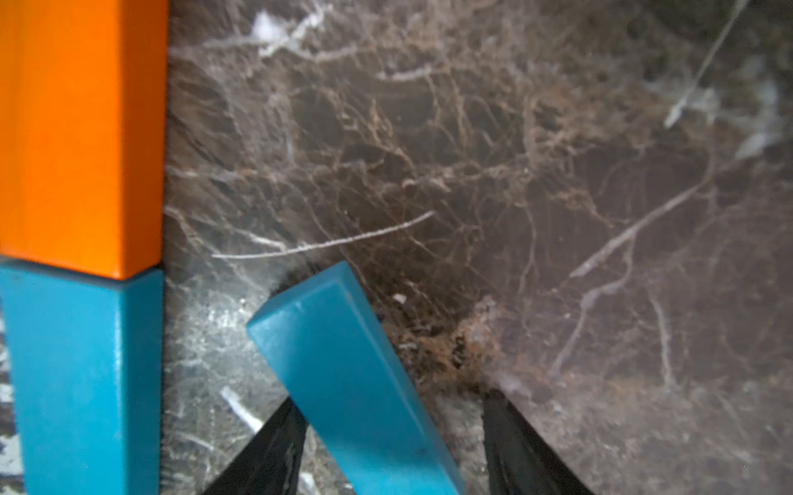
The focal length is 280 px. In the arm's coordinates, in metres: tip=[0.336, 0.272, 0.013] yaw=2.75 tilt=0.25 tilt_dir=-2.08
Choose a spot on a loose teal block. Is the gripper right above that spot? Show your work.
Loose teal block: at (342, 368)
Where the gripper would land: (395, 406)
Offset right in the image: about -0.015 m
Offset up in the image: about 0.025 m
Image right, in the arm's axes = (cos(yaw), sin(yaw)) = (cos(2.75), sin(2.75)) = (-0.924, 0.382)
Image up, in the arm's axes = (-sin(yaw), cos(yaw)) = (-0.382, -0.924)
Move = offset right * image right + offset up * image up = -0.015 * (-0.924, 0.382) + 0.025 * (-0.382, -0.924) = (0.004, -0.029) m
Goal = tip + move = (0.336, 0.272) + (0.004, -0.029) = (0.340, 0.243) m
Distance to move = sqrt(0.004^2 + (-0.029)^2) = 0.029 m
Lined up (within 0.02 m)? 0.029 >= 0.02, so no
